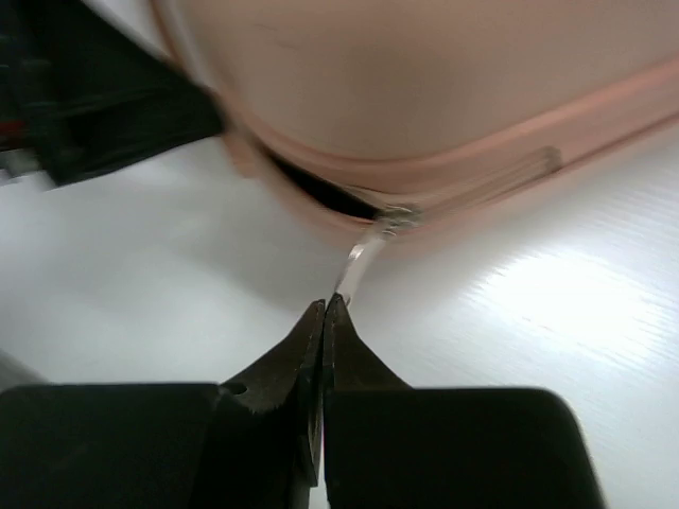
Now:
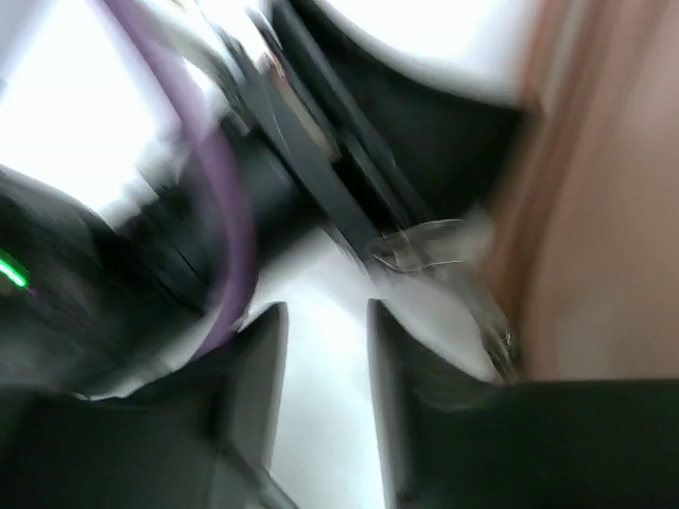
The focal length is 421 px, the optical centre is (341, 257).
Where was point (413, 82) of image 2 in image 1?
moved
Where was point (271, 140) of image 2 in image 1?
moved
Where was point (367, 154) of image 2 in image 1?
moved
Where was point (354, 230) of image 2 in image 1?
moved
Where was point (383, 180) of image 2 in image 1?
moved
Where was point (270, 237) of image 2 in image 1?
moved
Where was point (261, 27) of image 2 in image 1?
moved
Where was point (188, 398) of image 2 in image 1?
on the gripper
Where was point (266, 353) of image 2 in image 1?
on the gripper
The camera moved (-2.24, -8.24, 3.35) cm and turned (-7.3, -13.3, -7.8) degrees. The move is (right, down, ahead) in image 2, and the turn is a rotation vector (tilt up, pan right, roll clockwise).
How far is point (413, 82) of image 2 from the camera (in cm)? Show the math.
Match in image 1: it moved, so can't triangulate
Depth ≈ 14.6 cm
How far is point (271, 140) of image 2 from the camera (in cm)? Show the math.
Match in image 1: it moved, so can't triangulate
Depth ≈ 13.2 cm
